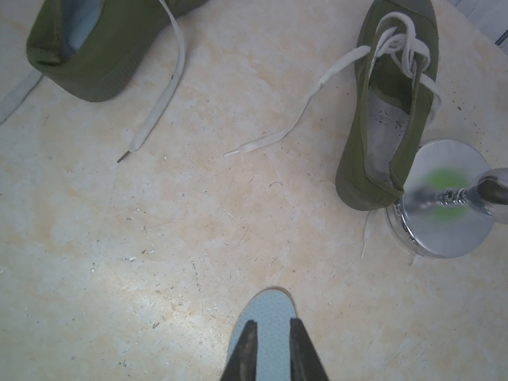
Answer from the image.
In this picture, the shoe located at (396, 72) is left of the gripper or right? Right.
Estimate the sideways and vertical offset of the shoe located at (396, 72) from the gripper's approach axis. 5.2 inches right, 4.0 inches up.
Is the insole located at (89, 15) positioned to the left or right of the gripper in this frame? Left.
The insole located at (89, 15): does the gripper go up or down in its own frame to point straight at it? Up.
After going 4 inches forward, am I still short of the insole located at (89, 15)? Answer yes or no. Yes.
